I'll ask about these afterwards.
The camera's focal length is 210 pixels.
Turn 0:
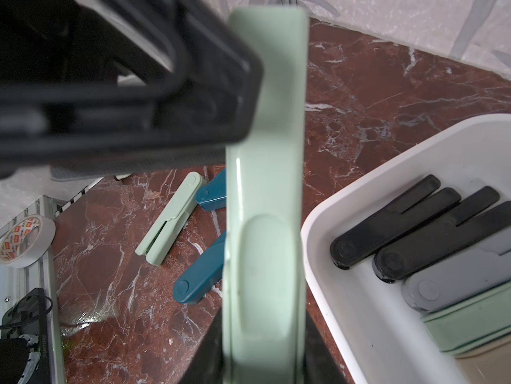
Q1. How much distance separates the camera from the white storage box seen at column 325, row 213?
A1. ~213 mm

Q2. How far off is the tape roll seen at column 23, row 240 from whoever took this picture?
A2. ~417 mm

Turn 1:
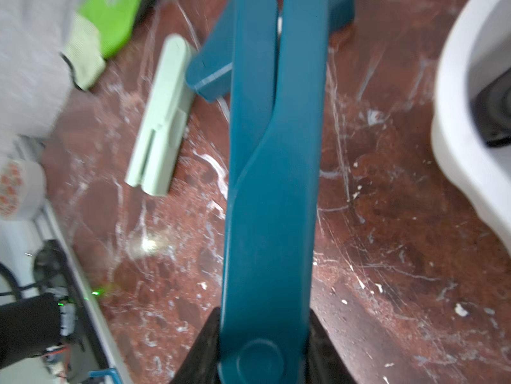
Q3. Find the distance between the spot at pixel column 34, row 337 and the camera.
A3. ~250 mm

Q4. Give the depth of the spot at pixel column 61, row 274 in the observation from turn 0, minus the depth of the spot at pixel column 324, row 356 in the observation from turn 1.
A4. 312 mm

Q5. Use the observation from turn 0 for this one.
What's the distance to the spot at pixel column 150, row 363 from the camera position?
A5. ~267 mm

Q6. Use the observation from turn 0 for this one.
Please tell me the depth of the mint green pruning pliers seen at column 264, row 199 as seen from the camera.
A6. ~57 mm

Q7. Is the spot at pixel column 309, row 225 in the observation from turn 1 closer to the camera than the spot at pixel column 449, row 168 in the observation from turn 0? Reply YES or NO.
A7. YES

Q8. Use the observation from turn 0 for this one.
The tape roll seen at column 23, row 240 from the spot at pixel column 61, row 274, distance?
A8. ~122 mm

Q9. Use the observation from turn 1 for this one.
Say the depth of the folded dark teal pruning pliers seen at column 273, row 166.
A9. ~74 mm

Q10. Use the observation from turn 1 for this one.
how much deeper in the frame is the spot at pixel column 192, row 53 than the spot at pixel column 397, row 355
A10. ~69 mm

